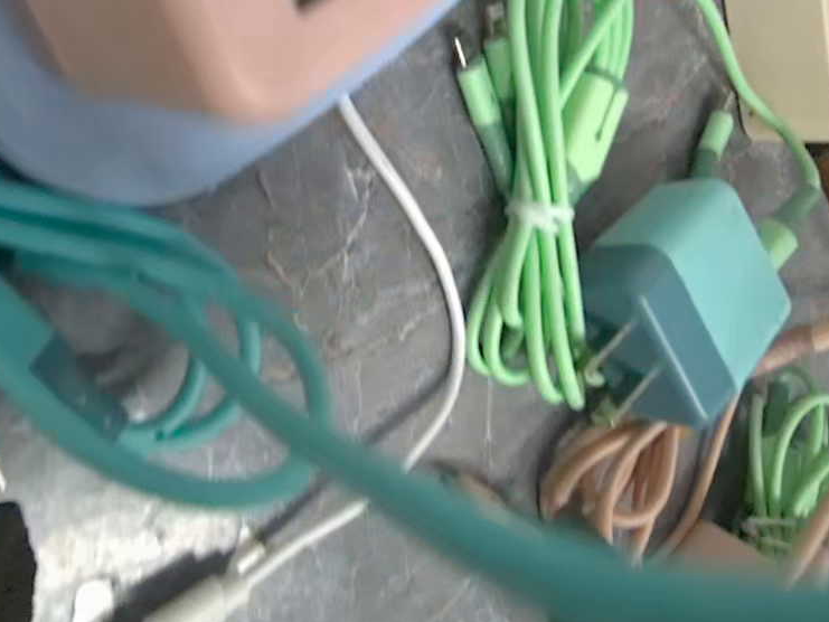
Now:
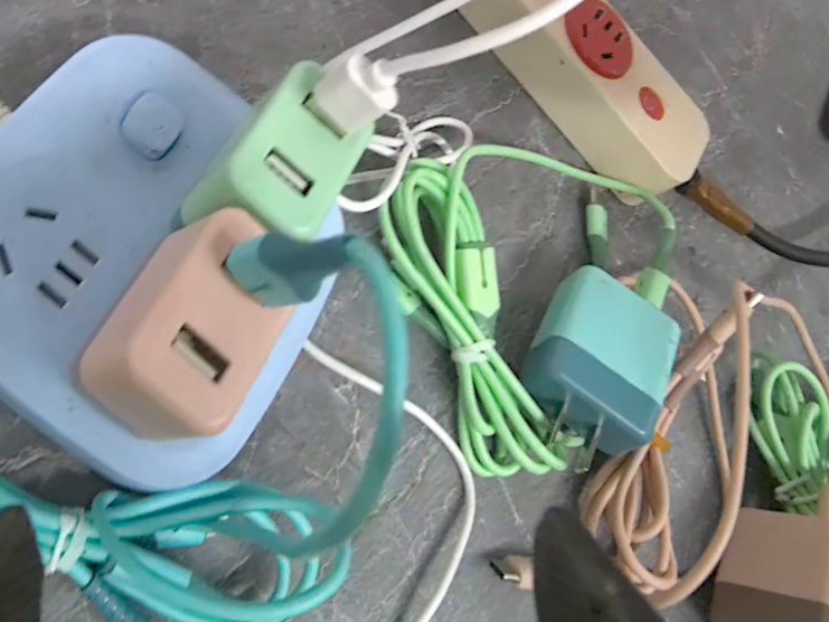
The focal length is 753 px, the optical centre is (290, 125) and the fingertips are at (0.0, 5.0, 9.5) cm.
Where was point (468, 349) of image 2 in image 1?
[539, 208]
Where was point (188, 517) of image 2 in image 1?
[76, 246]
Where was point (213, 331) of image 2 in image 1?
out of view
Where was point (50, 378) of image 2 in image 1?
out of view
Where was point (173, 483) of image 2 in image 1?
[78, 185]
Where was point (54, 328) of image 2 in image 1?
out of view
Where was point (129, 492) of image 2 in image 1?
out of view
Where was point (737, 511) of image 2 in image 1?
[693, 521]
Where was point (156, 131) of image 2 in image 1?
out of view
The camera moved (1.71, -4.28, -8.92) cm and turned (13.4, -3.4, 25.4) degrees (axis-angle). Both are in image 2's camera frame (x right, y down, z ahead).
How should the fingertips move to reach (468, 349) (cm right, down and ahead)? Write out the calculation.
Same point in image 1: (539, 208)
Lens distortion: small
With the camera's turn undone = (539, 208) rotated by (-13.4, 3.4, -25.4) degrees = (651, 257)
Shift in x = 651 − 468 = 183 px
Pixels from centre = 651 − 290 = 361 px
Depth = (focal length × move right − pixels from centre × move ahead) / shift = (753 × 1.71 − 361 × (-8.92)) / 183 = (1287.63 − (-3220.12)) / 183 = 4507.75 / 183 = 24.6 cm
Right of the camera ≈ 5.8 cm
Down from the camera ≈ 6.8 cm
Offset = (right, down, depth) − fingertips = (5.8, 6.8, 24.6) − (0.0, 5.0, 9.5) = (5.8, 1.8, 15.1) cm
Between the fingers? no
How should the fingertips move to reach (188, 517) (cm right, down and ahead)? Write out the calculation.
Same point in image 1: (76, 246)
Lens distortion: small
With the camera's turn undone = (76, 246) rotated by (-13.4, 3.4, -25.4) degrees = (224, 507)
Shift in x = 224 − 188 = 36 px
Pixels from centre = 224 − 290 = -66 px
Depth = (focal length × move right − pixels from centre × move ahead) / shift = (753 × 1.71 − (-66) × (-8.92)) / 36 = (1287.63 − 588.72) / 36 = 698.91 / 36 = 19.4 cm
Right of the camera ≈ -2.6 cm
Down from the camera ≈ 9.5 cm
Offset = (right, down, depth) − fingertips = (-2.6, 9.5, 19.4) − (0.0, 5.0, 9.5) = (-2.6, 4.5, 9.9) cm
Between the fingers? no
